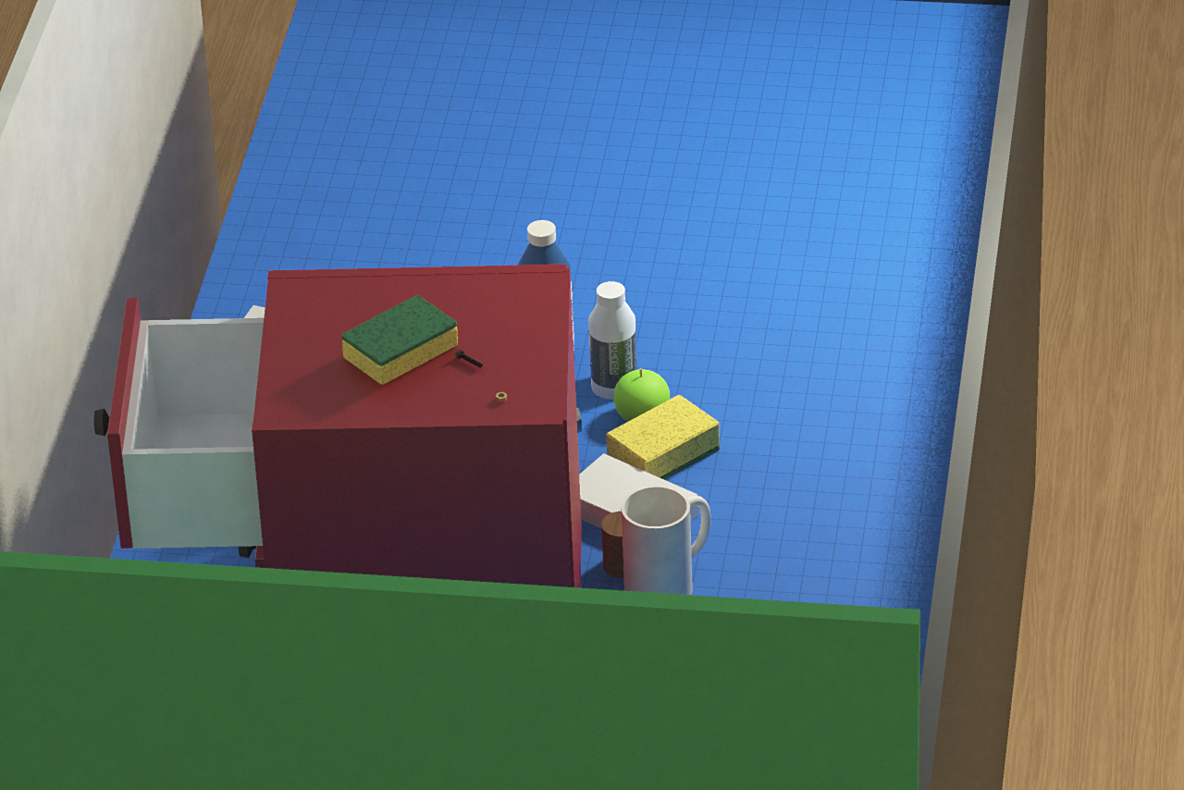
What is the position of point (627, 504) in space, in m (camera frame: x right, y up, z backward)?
(0.036, -0.111, -5.029)

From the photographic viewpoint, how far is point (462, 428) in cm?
476.6

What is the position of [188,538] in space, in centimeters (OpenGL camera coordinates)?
(-39.7, -14.2, -488.0)

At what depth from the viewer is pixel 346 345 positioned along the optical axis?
15.878 ft

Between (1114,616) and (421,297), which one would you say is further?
(1114,616)

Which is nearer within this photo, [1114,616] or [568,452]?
[568,452]

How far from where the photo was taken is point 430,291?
4.939 metres

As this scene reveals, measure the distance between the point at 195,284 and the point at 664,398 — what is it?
107.2cm

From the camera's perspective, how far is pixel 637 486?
5173 mm

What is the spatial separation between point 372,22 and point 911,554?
3.890 feet

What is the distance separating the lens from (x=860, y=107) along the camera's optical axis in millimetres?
5761

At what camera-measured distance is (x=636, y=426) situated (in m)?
5.236

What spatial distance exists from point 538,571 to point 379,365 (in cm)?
26.2

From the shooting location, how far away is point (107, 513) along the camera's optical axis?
5763 mm

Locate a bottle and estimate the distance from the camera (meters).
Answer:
(610, 339), 5.288 meters

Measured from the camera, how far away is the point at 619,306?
17.321 feet

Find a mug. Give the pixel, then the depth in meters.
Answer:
[660,539], 4.995 meters

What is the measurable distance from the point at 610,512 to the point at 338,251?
59.8cm

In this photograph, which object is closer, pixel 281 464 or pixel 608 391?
pixel 281 464
